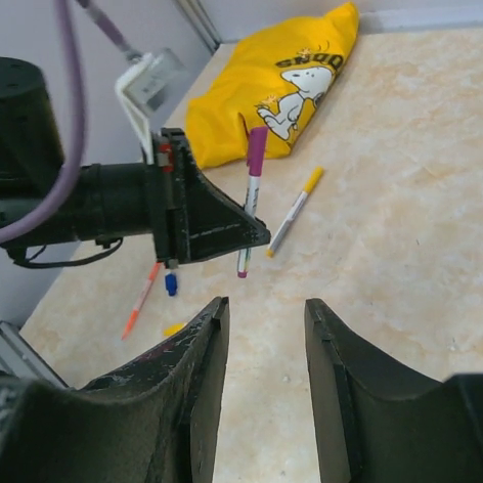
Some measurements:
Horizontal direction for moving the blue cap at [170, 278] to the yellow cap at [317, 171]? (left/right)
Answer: Right.
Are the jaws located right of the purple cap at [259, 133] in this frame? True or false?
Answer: True.
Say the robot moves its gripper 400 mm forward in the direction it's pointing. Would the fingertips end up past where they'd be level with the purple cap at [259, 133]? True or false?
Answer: True.
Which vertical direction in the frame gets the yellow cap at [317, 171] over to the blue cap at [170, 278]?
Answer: Down.
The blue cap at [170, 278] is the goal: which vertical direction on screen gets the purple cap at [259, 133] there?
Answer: Down.
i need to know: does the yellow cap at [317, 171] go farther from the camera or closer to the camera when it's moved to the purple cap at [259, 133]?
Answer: Closer.
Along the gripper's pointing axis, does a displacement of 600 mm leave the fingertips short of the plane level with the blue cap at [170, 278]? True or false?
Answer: False.
